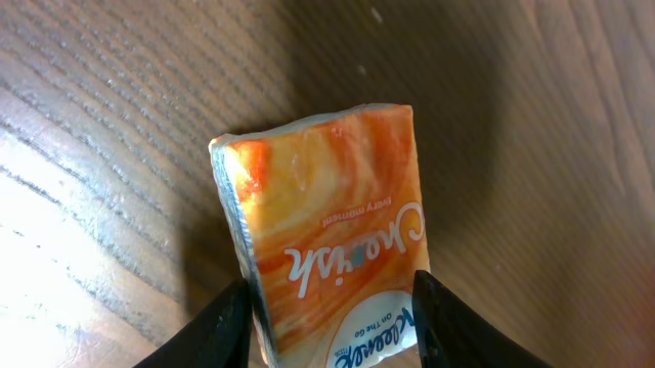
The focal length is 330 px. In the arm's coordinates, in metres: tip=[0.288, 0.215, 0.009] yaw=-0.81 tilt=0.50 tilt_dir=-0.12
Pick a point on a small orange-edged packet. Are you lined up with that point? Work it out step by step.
Small orange-edged packet: at (317, 177)
Spot straight below the gripper: (323, 304)
Gap right in the picture ≈ -0.004 m
Gap up in the picture ≈ 0.037 m
Picture right, in the arm's axes = (cos(yaw), sin(yaw)) = (cos(-0.81), sin(-0.81)) = (0.689, -0.724)
Picture up, in the arm's axes = (-sin(yaw), cos(yaw)) = (0.724, 0.689)
Move = gap right * picture right + gap up * picture up = -0.004 * (0.689, -0.724) + 0.037 * (0.724, 0.689) = (0.024, 0.028) m
Target = tip + move = (0.288, 0.215) + (0.024, 0.028) = (0.312, 0.243) m
Distance to move = sqrt(0.024^2 + 0.028^2) = 0.037 m
Lined up (within 0.02 m)? 0.037 >= 0.02, so no
